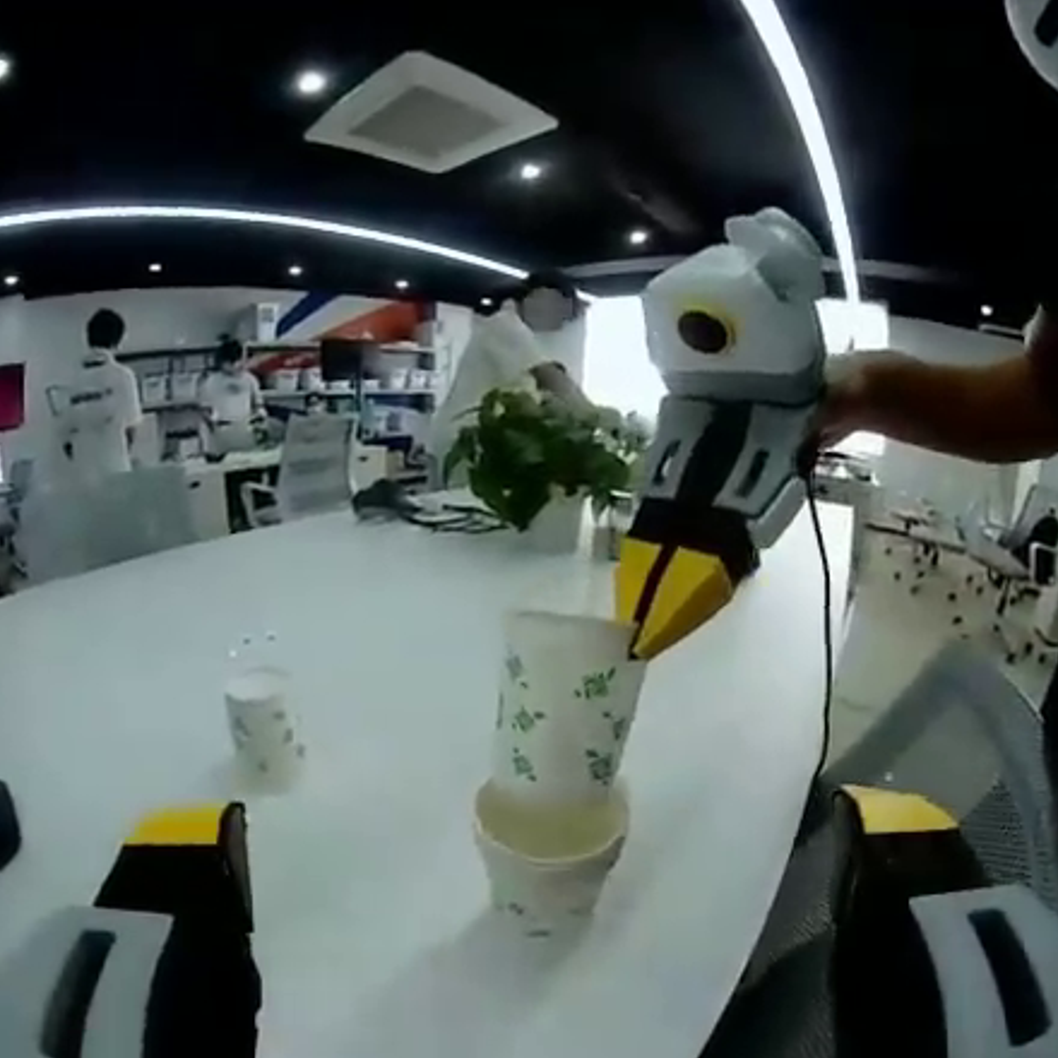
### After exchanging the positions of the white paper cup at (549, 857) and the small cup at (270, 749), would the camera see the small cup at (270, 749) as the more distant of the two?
No

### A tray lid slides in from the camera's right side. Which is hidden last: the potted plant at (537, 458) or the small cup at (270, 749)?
The small cup

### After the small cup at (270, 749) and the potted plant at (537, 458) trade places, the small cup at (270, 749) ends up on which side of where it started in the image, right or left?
Right

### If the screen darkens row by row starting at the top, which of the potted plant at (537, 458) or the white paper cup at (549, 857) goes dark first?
The potted plant

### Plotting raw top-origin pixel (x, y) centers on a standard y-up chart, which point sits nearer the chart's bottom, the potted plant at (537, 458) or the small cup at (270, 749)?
The potted plant

